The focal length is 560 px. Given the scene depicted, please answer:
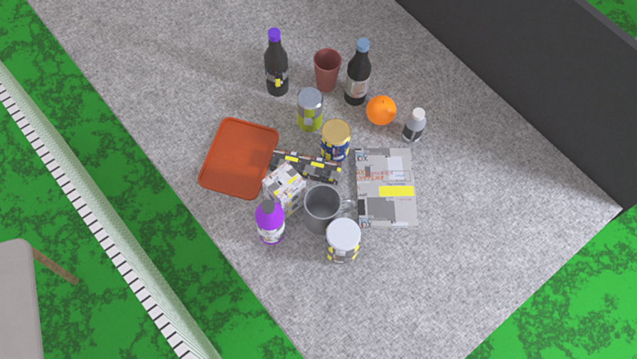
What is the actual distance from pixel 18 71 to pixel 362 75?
1.925 meters

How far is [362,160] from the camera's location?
143.7cm

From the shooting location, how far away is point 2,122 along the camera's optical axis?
248.0 cm

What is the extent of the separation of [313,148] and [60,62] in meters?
1.720

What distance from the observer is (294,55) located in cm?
158.1

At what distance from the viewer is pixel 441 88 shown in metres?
1.549

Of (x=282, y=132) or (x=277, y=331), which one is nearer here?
(x=282, y=132)

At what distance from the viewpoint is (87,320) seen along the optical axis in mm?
2141

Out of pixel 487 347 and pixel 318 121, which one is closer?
pixel 318 121

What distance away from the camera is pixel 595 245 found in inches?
91.44

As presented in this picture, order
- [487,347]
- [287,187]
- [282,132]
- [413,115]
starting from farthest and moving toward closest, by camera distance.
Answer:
1. [487,347]
2. [282,132]
3. [413,115]
4. [287,187]

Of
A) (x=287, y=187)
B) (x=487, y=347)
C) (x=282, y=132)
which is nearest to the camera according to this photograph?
(x=287, y=187)

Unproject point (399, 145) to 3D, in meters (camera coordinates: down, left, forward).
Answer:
(-0.088, -0.213, 1.472)

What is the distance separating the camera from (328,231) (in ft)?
4.120

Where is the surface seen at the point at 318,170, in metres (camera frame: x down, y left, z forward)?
(-0.022, 0.001, 1.394)

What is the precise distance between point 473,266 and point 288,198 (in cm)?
47.4

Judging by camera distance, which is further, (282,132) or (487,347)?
(487,347)

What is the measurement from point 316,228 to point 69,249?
136.8cm

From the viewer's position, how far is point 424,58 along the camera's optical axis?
1.589 metres

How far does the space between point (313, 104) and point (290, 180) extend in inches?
8.46

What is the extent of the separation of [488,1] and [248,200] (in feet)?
2.505

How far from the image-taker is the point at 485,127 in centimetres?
150.2

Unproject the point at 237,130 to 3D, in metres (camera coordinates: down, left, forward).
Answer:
(-0.127, 0.211, 1.474)
